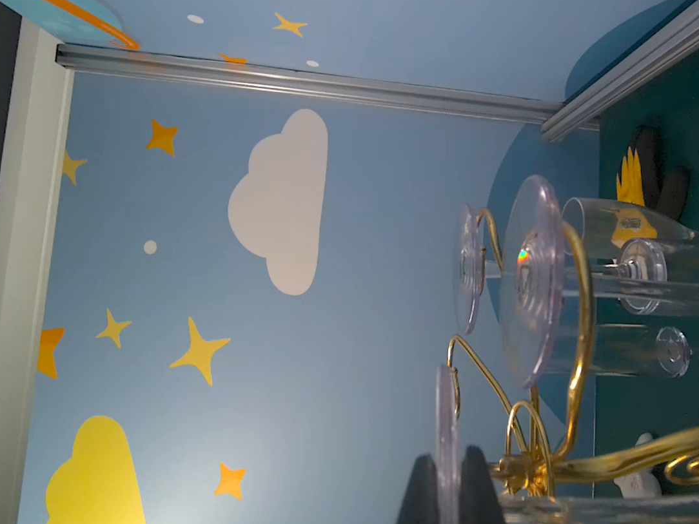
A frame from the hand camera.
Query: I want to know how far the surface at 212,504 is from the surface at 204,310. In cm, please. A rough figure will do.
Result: 31
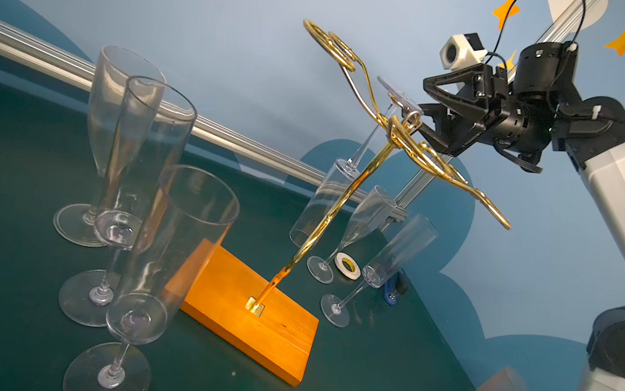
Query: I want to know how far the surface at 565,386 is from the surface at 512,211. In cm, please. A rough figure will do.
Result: 40
